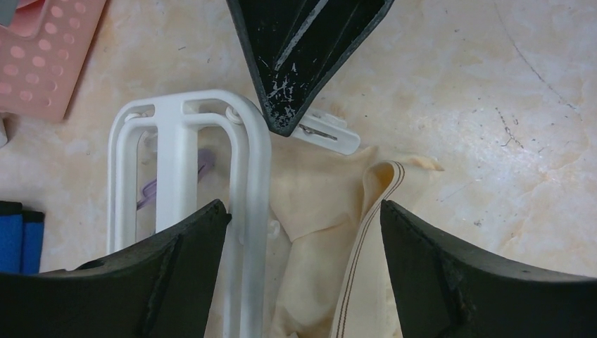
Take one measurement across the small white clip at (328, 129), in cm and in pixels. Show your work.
Actual size: about 2.0 cm
Edges: (323, 146), (334, 115)
Apparent size = sqrt((334 - 323)^2 + (146 - 115)^2) = 33 px
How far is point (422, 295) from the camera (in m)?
0.096
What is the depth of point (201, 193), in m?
0.247
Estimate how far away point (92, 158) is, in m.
0.274
